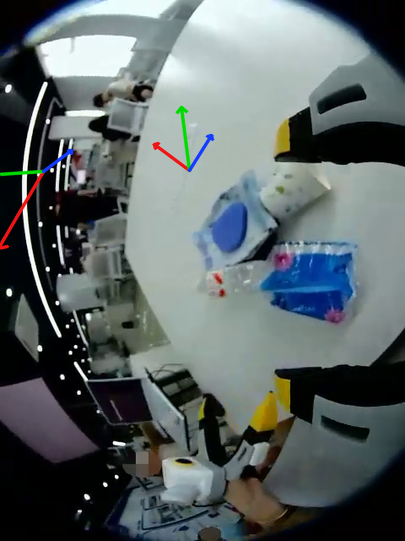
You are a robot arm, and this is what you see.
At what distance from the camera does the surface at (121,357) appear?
about 431.0 centimeters
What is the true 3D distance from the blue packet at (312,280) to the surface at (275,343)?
about 14.2 centimeters
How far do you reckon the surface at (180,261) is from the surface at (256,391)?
about 39.5 centimeters
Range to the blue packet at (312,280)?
about 19.9 centimeters
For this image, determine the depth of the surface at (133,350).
about 435.5 centimeters
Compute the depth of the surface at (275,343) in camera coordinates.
about 27.6 centimeters
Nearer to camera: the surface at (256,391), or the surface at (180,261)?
the surface at (256,391)
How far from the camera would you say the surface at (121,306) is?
about 405.5 centimeters
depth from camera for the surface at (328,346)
about 19.3 centimeters
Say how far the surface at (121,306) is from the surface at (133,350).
about 137.5 centimeters
